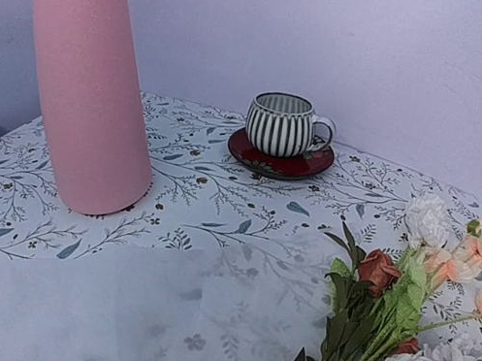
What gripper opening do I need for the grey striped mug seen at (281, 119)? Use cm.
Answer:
12 centimetres
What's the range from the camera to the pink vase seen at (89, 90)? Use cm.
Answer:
27 centimetres
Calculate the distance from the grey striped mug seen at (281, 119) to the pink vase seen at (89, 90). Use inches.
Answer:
10 inches
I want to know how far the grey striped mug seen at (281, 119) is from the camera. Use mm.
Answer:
419 millimetres
